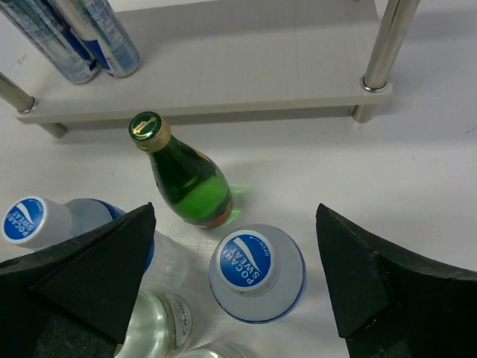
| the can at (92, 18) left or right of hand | left |
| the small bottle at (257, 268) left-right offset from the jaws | 12 mm to the right |
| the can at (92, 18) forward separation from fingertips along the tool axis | 259 mm |
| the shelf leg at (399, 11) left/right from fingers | 138 mm to the right |
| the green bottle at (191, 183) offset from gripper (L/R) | 43 mm to the left |
